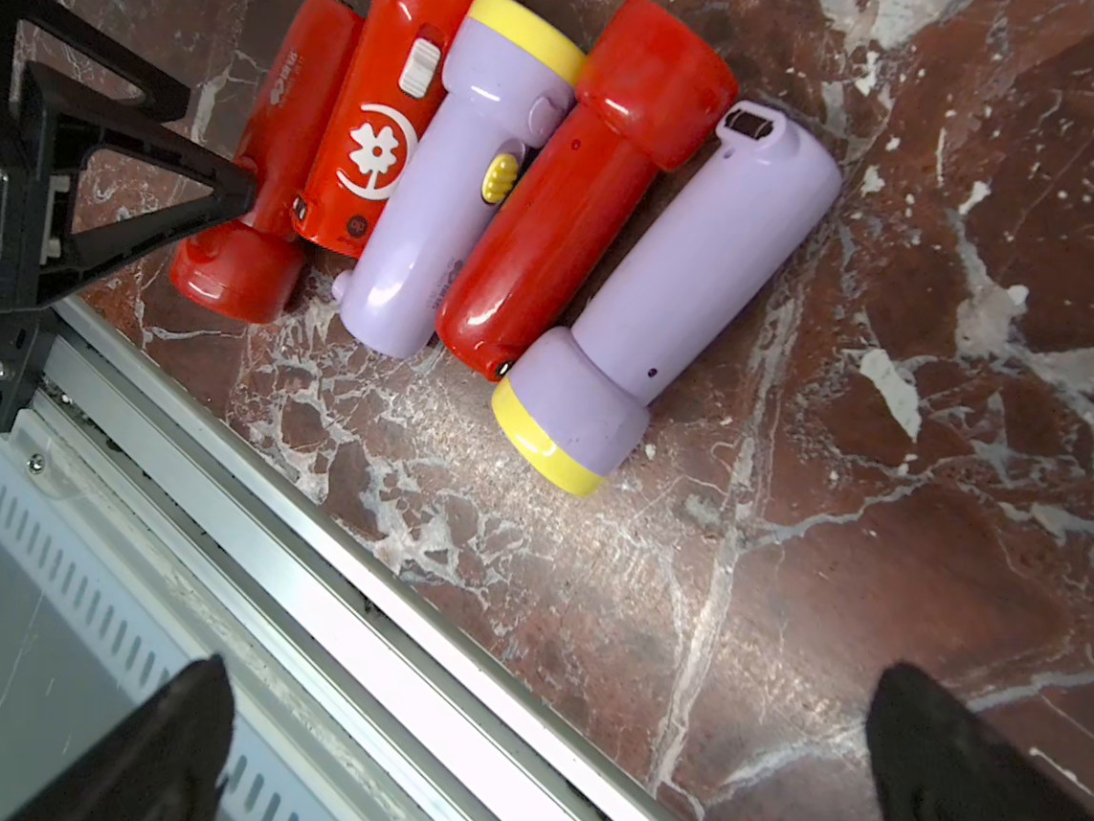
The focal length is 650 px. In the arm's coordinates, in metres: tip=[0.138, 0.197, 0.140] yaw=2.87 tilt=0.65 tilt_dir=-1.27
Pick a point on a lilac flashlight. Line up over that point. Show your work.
Lilac flashlight: at (575, 395)
Where the gripper would land: (699, 511)
Offset right in the image ≈ -0.029 m
Offset up in the image ≈ 0.038 m
Image right, in the arm's axes = (cos(yaw), sin(yaw)) = (cos(2.87), sin(2.87)) = (-0.963, 0.268)
Image up, in the arm's axes = (-sin(yaw), cos(yaw)) = (-0.268, -0.963)
Move = offset right × image right + offset up × image up = -0.029 × (-0.963, 0.268) + 0.038 × (-0.268, -0.963) = (0.018, -0.044) m
Target = tip + move = (0.138, 0.197) + (0.018, -0.044) = (0.156, 0.153) m
Length of the move = √(0.018² + (-0.044)²) = 0.048 m
Lined up before moving (within 0.02 m)? 0.048 ≥ 0.02, so no
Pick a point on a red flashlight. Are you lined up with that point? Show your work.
Red flashlight: at (658, 87)
Where the gripper would land: (699, 511)
Offset right in the image ≈ -0.005 m
Offset up in the image ≈ 0.121 m
Image right, in the arm's axes = (cos(yaw), sin(yaw)) = (cos(2.87), sin(2.87)) = (-0.963, 0.268)
Image up, in the arm's axes = (-sin(yaw), cos(yaw)) = (-0.268, -0.963)
Move = offset right × image right + offset up × image up = -0.005 × (-0.963, 0.268) + 0.121 × (-0.268, -0.963) = (-0.028, -0.118) m
Target = tip + move = (0.138, 0.197) + (-0.028, -0.118) = (0.110, 0.079) m
Length of the move = √((-0.028)² + (-0.118)²) = 0.121 m
Lined up (within 0.02 m)? 0.121 ≥ 0.02, so no
